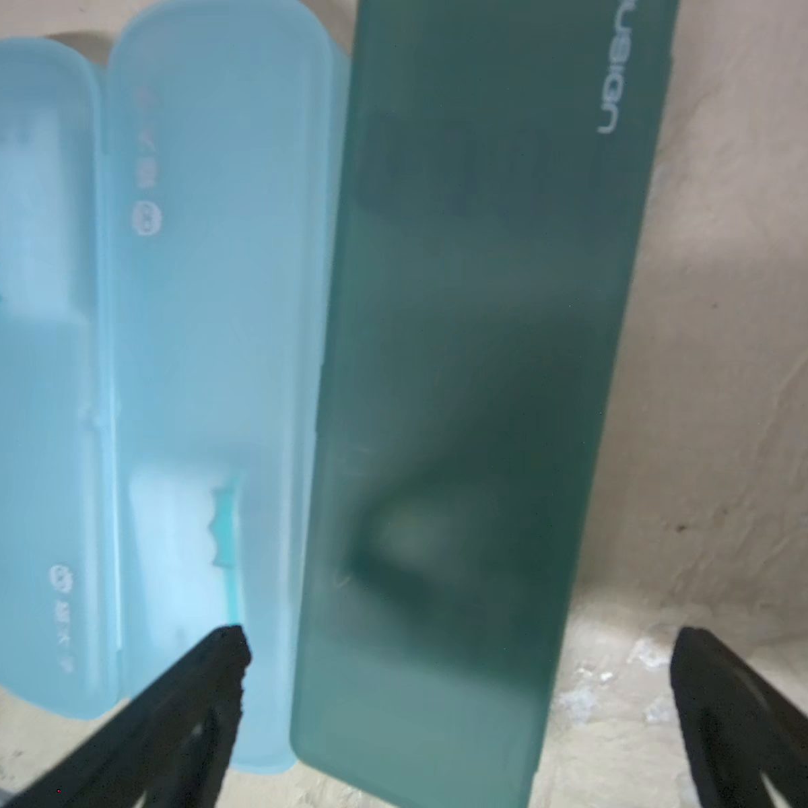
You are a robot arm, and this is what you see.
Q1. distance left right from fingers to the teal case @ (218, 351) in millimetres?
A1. Around 73 millimeters to the left.

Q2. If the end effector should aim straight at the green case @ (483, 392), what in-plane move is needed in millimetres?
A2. Translate 5 millimeters to the right and 40 millimeters up.

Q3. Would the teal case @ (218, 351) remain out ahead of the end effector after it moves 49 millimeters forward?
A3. yep

